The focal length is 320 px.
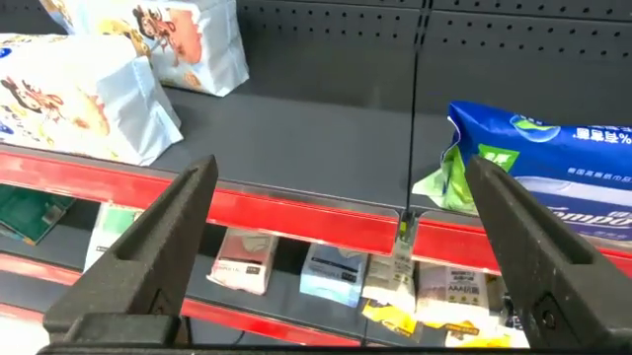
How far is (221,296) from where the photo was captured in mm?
640

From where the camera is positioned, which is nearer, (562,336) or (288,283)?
(562,336)

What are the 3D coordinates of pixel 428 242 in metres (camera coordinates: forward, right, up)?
(0.255, 0.090, -0.050)

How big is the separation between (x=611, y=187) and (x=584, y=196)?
0.013 metres

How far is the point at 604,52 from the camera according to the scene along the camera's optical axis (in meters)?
0.398

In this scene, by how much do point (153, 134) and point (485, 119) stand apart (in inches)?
10.78

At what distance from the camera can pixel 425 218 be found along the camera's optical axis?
258mm

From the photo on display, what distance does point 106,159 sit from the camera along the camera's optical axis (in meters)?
0.300

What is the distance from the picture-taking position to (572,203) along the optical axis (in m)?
0.198

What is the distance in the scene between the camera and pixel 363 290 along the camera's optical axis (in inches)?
23.16

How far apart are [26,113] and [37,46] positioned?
5.7 cm

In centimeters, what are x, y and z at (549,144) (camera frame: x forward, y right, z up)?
(17.9, 13.1, 1.9)

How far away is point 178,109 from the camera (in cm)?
36.7

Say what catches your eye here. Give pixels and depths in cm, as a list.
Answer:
- cartoon packs (85, 94): 24.1 cm

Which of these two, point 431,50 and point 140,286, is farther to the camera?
point 431,50

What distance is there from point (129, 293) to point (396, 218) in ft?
0.716

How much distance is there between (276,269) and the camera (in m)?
0.657

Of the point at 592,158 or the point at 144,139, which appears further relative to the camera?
the point at 144,139
